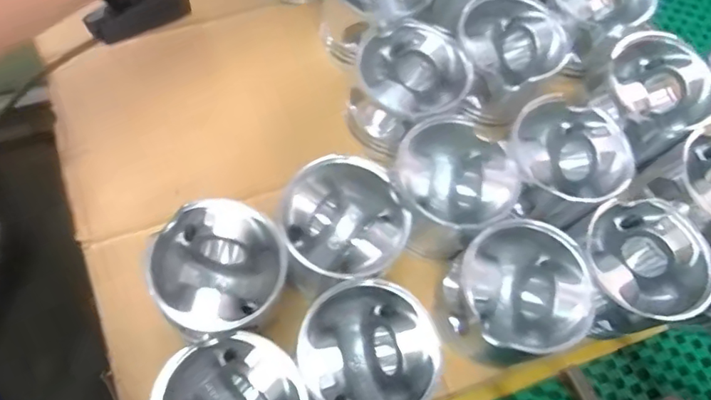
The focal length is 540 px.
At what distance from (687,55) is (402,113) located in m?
0.24

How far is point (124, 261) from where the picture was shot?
0.41 meters

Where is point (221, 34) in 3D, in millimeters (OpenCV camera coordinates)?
(-126, -155, 509)

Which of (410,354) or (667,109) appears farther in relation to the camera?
(667,109)

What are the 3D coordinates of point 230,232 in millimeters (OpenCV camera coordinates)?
(-85, 22, 360)

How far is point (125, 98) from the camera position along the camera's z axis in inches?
18.12

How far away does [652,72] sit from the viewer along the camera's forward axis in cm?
49.3

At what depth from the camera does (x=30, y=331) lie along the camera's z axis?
1043 millimetres

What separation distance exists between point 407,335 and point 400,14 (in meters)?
0.26

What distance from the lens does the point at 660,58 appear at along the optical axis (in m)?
0.49

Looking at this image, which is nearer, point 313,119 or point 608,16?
point 313,119

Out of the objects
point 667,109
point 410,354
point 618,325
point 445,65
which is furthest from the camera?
point 667,109

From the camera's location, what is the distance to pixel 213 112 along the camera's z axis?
0.46m

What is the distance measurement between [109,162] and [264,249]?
0.17 metres

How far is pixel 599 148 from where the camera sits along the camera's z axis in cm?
43.3

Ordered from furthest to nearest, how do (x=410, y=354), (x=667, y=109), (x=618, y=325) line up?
(x=667, y=109) > (x=618, y=325) > (x=410, y=354)

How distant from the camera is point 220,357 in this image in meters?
0.34

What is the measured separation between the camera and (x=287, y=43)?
0.51 m

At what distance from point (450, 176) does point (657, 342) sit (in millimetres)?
283

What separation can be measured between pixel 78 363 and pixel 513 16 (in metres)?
1.03

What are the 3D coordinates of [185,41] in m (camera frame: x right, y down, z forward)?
(-0.160, -0.148, 0.504)

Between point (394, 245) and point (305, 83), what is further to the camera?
point (305, 83)

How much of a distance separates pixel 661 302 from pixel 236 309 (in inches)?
12.23
